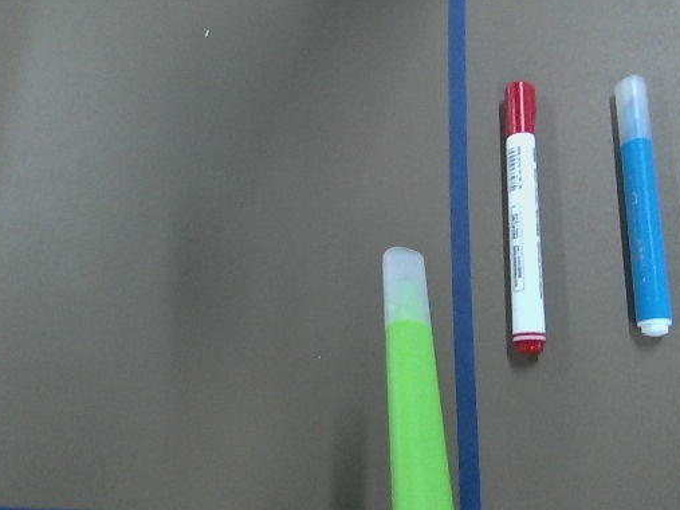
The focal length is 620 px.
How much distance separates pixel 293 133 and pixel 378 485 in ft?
0.672

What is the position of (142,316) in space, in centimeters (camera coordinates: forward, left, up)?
(36.3, 11.3, -3.5)

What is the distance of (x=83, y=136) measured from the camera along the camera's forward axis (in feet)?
1.347

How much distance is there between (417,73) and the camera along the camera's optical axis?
0.365 metres

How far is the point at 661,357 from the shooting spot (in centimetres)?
28.8

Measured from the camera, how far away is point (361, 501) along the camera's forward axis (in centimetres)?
30.2

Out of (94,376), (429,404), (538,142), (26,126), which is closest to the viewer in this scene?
(429,404)

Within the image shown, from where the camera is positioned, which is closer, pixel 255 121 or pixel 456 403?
pixel 456 403

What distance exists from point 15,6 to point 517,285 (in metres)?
0.404

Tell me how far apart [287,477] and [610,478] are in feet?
0.515

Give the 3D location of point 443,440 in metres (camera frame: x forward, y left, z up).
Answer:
(0.177, -0.030, -0.054)

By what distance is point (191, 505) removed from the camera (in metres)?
0.323

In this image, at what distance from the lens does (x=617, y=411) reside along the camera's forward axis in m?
0.286

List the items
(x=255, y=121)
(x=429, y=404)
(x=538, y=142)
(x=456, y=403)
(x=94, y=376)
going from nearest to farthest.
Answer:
(x=429, y=404), (x=456, y=403), (x=538, y=142), (x=94, y=376), (x=255, y=121)

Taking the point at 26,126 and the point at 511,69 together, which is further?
the point at 26,126

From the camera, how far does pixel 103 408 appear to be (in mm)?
351

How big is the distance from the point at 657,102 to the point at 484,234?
0.382 feet

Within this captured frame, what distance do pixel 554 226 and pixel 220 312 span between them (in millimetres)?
188

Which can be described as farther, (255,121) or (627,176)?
(255,121)

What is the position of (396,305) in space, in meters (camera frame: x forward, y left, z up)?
(0.208, -0.019, -0.017)

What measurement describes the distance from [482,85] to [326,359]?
7.01 inches

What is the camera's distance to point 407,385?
18.5cm

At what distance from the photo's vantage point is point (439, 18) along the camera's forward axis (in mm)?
372
